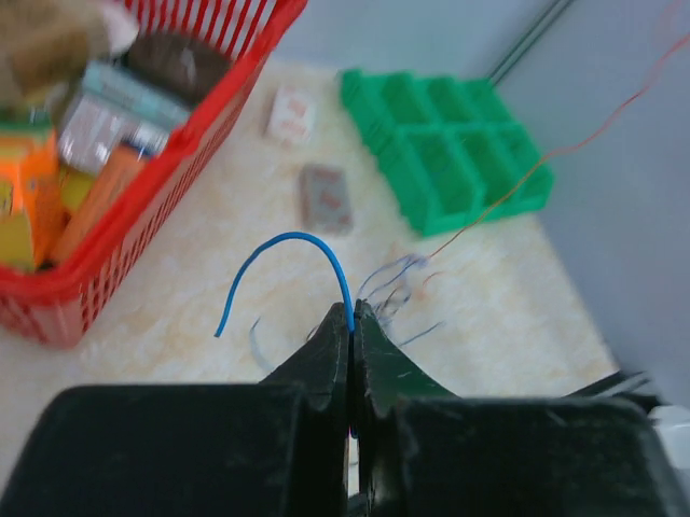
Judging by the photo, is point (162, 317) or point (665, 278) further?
point (665, 278)

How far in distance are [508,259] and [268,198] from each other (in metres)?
0.462

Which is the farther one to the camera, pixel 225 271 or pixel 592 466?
pixel 225 271

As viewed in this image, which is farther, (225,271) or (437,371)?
(437,371)

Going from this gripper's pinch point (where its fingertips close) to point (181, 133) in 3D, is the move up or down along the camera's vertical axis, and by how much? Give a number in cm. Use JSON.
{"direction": "up", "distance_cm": 10.8}

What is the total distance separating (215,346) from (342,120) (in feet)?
1.566

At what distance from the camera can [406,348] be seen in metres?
0.595

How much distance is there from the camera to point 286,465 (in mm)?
35

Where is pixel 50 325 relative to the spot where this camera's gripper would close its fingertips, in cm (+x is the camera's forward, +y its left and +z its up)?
(17.2, 23.3, -3.2)

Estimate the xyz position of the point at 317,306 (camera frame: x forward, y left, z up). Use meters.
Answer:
(0.563, 0.044, -0.063)

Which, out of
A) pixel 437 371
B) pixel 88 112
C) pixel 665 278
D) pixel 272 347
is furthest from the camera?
pixel 665 278

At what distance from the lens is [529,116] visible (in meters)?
0.967

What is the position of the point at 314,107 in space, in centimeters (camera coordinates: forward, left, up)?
(70.9, 6.1, 25.6)

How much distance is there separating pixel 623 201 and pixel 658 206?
0.060 m

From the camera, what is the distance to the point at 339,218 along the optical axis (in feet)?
2.021

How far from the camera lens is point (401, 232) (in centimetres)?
70.0

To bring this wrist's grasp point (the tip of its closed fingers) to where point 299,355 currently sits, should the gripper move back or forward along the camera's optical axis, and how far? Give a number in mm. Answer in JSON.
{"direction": "back", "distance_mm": 53}

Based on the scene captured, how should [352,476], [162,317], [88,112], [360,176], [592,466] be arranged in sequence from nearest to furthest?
[592,466] < [352,476] < [88,112] < [162,317] < [360,176]

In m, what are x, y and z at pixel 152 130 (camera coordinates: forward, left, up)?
(0.432, 0.204, 0.133)

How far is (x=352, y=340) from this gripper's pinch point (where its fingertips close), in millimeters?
42

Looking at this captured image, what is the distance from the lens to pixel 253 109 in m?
0.681

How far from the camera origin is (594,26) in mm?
826

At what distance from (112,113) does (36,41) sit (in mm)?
82

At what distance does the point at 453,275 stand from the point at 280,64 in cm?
49.1

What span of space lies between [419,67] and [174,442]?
3.324 ft

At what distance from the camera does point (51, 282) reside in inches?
8.88

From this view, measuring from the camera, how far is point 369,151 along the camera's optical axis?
756 millimetres
